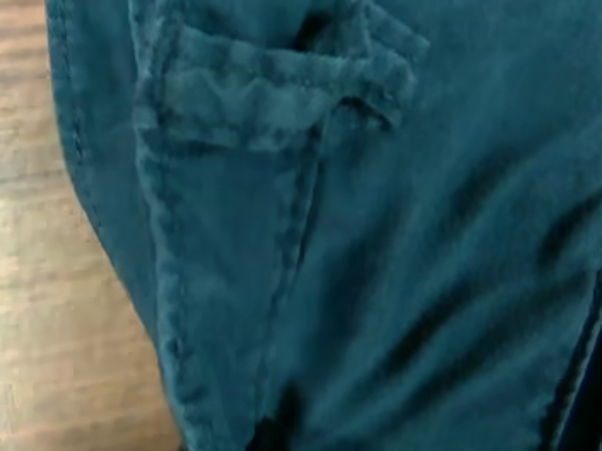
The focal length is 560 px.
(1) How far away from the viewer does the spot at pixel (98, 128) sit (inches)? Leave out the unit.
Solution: 3.6
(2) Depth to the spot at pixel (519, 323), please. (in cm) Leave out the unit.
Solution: 11.5
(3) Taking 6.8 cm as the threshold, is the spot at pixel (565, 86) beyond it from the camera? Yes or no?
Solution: yes
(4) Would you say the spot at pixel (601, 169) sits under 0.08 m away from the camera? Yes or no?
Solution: no
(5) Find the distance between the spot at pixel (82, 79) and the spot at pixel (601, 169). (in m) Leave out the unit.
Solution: 0.102
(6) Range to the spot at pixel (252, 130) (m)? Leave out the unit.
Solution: 0.099
